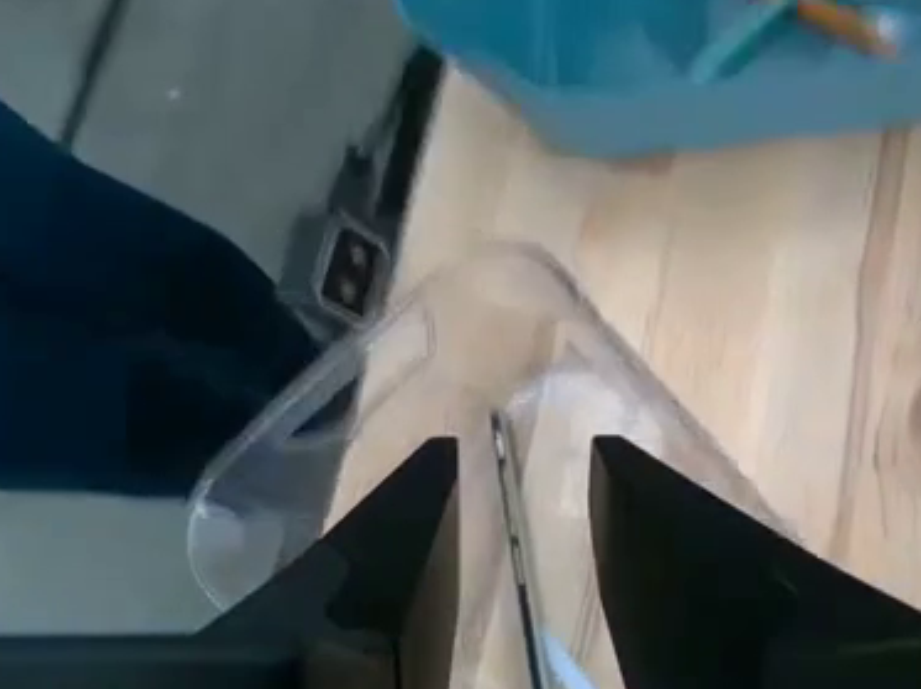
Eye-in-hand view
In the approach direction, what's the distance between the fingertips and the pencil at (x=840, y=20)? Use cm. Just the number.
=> 27.8
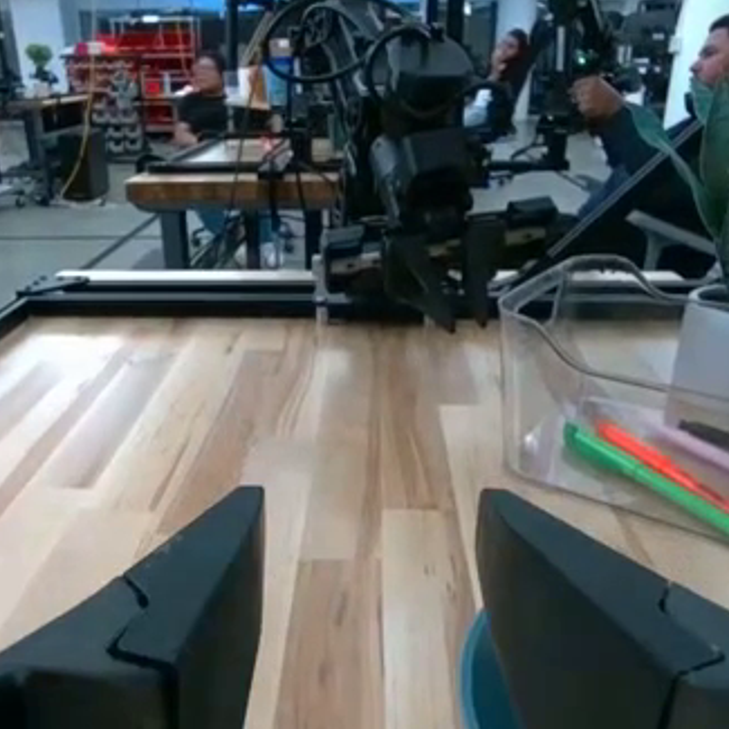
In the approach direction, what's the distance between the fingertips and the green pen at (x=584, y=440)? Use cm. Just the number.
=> 32.7
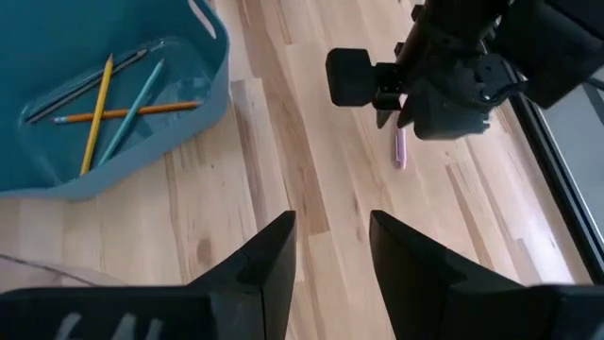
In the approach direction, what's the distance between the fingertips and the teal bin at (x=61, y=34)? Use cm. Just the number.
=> 28.9
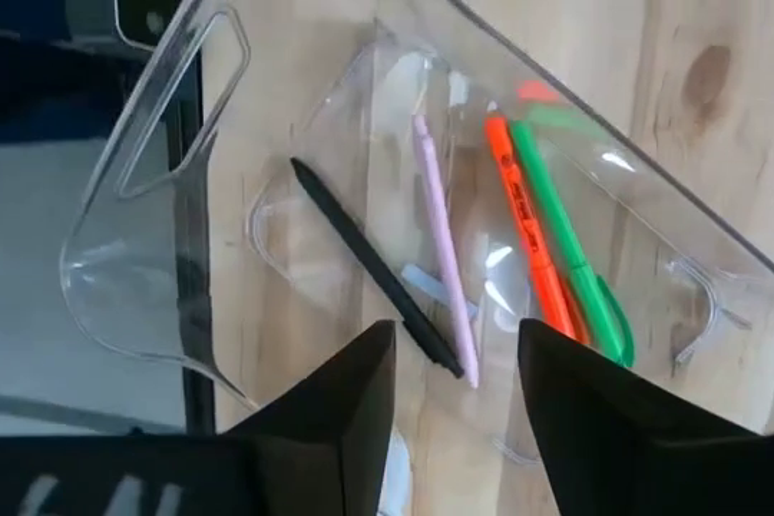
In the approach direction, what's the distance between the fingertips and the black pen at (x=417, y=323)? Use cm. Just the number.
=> 13.3
